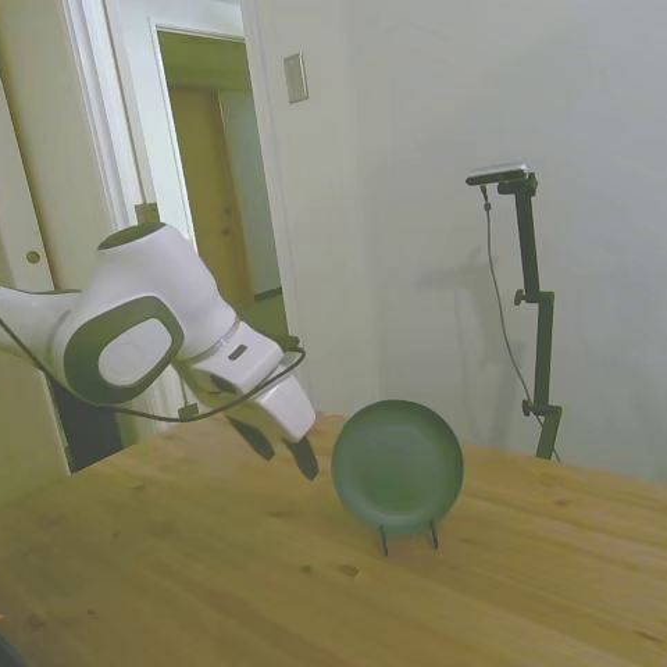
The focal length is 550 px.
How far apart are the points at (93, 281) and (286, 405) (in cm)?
21.8
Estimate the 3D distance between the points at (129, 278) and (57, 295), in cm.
12.9
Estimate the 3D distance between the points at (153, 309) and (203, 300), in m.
0.059
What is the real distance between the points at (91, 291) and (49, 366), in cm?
8.8
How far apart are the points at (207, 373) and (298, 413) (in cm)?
10.1
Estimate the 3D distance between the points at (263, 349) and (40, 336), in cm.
21.3
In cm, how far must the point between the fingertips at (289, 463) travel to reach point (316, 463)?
5.2
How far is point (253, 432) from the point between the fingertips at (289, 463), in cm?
6.1
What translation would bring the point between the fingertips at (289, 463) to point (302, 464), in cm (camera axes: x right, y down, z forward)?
1.8, -1.2, -5.8
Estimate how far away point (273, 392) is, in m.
0.552
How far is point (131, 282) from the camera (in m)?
0.500
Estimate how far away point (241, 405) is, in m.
0.613
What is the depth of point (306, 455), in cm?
64.6
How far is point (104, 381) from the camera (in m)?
0.480
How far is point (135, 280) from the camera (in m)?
0.502
